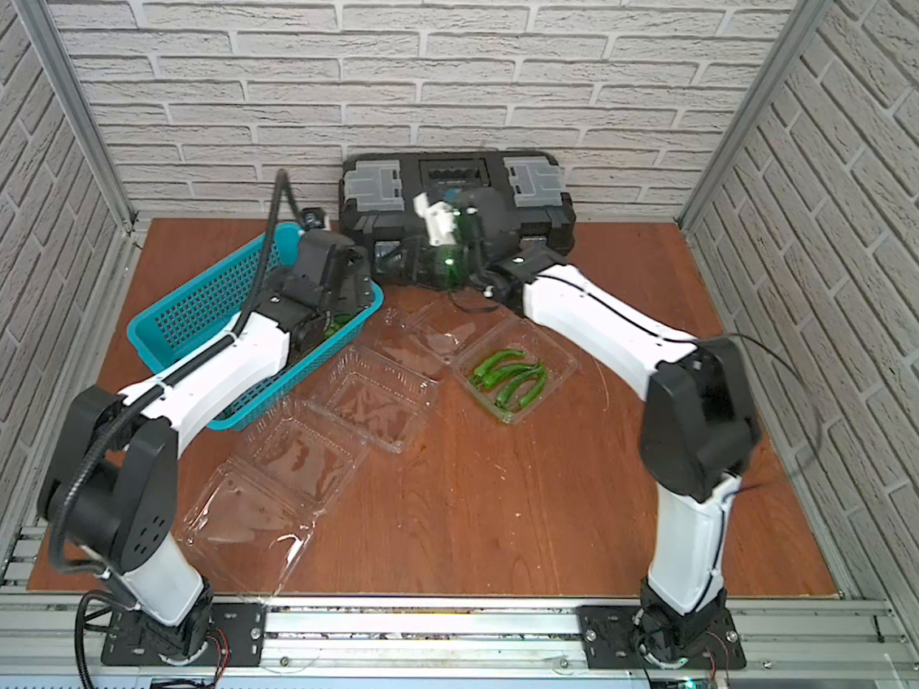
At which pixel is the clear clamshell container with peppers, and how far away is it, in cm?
(266, 499), 83.4 cm
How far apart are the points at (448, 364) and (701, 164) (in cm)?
67.3
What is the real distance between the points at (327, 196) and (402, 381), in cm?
46.2
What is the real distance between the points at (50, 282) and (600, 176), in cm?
104.9
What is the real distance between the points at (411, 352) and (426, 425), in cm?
13.4
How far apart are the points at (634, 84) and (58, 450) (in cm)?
102.6
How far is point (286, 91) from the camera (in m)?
1.05
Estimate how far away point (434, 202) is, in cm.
83.1
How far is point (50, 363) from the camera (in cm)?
100.0
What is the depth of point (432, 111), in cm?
108.4
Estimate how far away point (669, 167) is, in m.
1.17
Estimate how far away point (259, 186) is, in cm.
121.9
